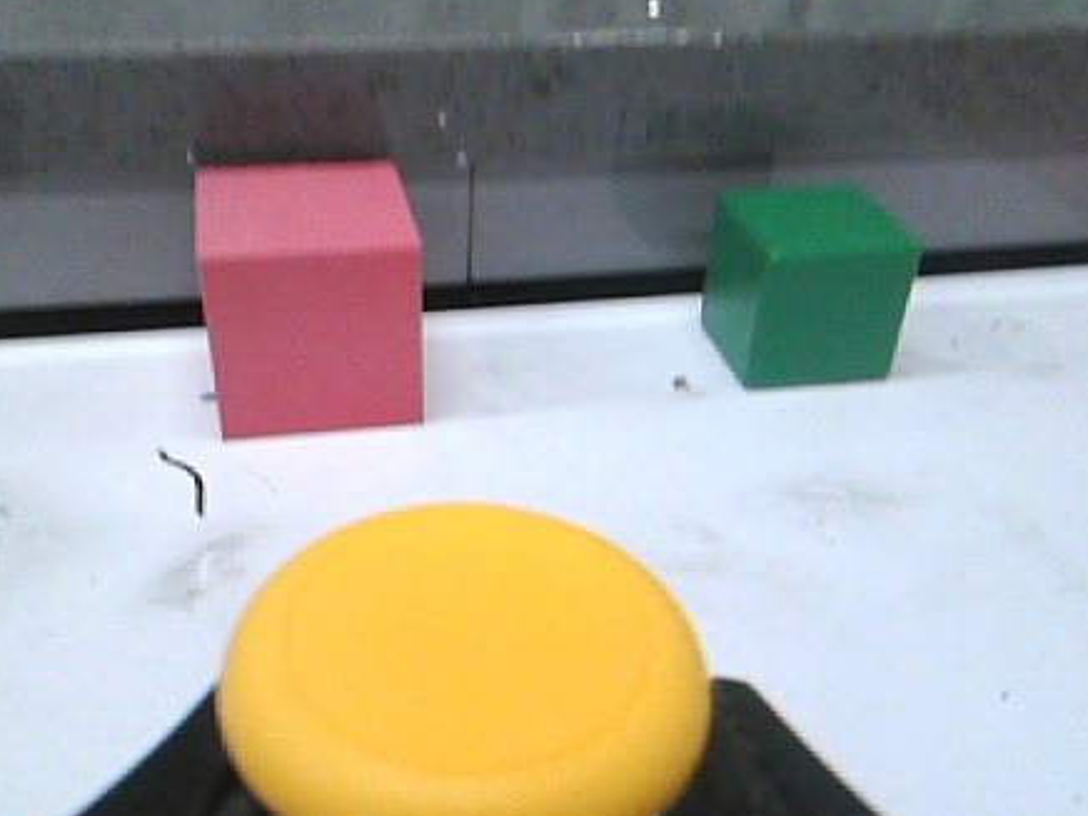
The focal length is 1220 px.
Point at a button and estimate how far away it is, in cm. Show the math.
Pixel: (465, 692)
Opposite edges: (218, 691), (707, 691)
Size in pixels = 707 − 218 = 489 px
True size ≈ 3.7 cm
Distance from the camera = focal length × true size ÷ size in pixels = 1220 × 3.7 ÷ 489 = 9.2 cm
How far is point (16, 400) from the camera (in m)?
0.366
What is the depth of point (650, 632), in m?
0.097
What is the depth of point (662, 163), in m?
0.406
